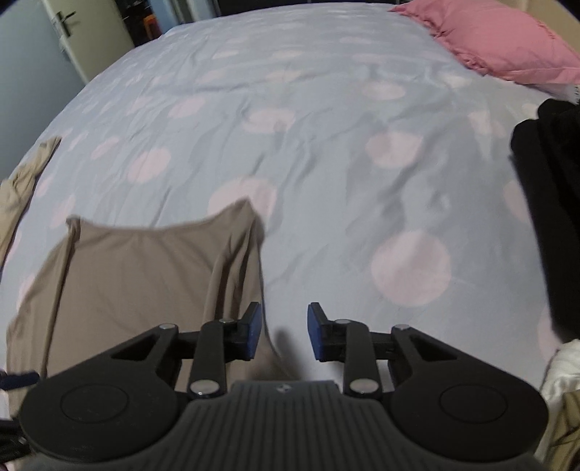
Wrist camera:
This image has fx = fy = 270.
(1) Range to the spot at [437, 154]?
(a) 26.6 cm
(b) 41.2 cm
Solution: (a) 26.6 cm
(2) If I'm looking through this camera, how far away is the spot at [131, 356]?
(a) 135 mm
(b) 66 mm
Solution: (b) 66 mm
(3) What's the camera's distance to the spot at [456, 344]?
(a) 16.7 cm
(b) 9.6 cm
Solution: (a) 16.7 cm
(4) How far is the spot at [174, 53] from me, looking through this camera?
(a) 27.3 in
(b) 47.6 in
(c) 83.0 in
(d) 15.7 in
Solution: (a) 27.3 in
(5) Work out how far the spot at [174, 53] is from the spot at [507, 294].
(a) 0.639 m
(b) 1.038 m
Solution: (b) 1.038 m
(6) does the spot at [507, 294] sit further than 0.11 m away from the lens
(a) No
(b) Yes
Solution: (b) Yes
